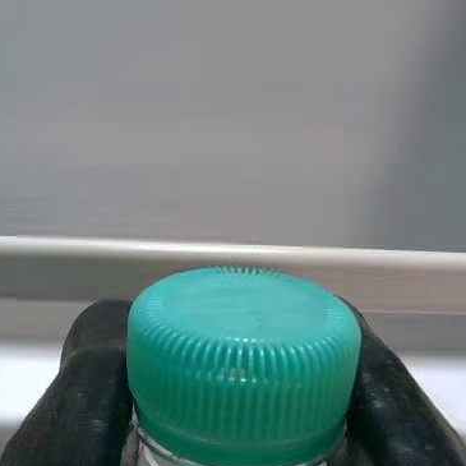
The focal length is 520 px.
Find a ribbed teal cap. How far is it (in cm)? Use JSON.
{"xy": [244, 354], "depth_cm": 6.1}
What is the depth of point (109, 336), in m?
0.081
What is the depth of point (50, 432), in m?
0.060
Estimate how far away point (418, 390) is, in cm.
6.9
